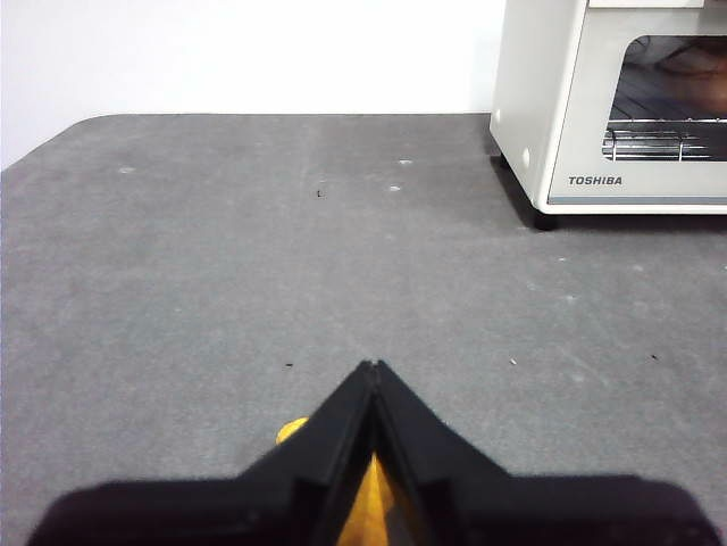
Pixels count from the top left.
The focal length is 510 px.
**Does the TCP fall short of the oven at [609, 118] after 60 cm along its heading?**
Nope.

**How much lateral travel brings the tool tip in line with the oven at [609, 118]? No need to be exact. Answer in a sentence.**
The lateral offset of the oven at [609, 118] from the gripper fingertips is 17 cm to the right.

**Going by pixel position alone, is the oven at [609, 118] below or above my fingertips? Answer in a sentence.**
In the photo, the oven at [609, 118] is above the fingertips.

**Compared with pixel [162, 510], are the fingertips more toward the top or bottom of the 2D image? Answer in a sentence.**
The fingertips are closer to the top edge than pixel [162, 510].

